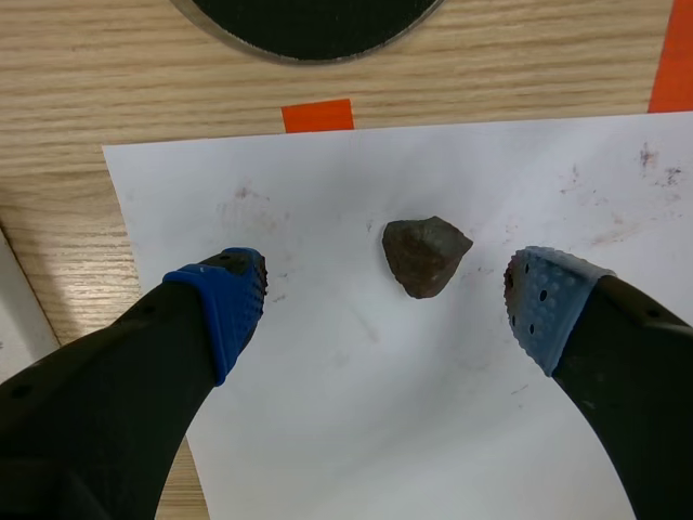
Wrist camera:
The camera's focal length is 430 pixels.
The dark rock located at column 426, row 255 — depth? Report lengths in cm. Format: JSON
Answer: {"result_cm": 12}
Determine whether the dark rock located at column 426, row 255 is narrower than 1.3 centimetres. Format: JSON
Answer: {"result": false}
